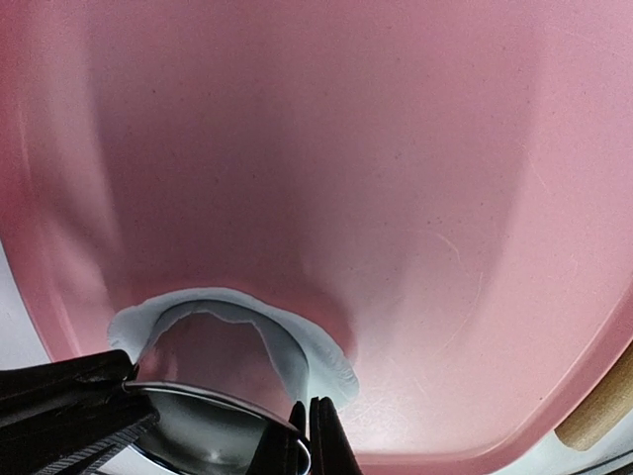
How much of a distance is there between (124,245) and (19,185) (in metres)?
0.038

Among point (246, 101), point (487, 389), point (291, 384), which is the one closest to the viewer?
point (246, 101)

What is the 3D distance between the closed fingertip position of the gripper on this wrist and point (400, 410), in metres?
0.037

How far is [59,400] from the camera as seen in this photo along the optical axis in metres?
0.061

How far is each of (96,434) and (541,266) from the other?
0.401ft

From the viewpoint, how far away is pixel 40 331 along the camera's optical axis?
0.325ft

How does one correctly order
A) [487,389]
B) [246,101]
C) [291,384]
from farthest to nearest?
[487,389] → [291,384] → [246,101]

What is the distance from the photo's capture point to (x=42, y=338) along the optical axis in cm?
10.2

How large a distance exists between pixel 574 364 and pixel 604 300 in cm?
3.5

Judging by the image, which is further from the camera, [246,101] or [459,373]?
[459,373]

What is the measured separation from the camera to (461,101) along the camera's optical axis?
60 mm

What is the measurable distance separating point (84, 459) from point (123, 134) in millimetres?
84

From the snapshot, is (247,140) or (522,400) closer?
(247,140)

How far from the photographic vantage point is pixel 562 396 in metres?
0.111

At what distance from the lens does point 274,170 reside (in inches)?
2.69

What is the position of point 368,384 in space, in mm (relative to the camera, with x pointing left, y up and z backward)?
(-19, -47, -103)

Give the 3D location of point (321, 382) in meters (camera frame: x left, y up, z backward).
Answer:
(-0.004, -0.045, -0.100)

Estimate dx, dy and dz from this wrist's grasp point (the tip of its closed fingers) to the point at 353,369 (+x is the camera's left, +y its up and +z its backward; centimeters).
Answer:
(-1.1, 1.1, -0.4)

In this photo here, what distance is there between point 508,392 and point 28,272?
0.179 m

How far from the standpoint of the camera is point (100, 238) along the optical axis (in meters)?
0.078

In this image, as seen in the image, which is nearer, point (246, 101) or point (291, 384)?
point (246, 101)

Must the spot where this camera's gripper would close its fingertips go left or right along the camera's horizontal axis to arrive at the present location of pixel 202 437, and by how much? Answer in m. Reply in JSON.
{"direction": "left", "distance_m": 0.035}

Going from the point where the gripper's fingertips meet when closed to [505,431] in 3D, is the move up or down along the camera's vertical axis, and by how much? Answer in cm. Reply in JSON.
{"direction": "down", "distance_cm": 4.2}

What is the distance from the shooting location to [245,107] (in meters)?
0.062

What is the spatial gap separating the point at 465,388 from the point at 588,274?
58 mm

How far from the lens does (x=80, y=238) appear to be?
0.257ft

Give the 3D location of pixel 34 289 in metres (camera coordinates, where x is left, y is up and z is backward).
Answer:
(0.093, -0.017, -0.089)
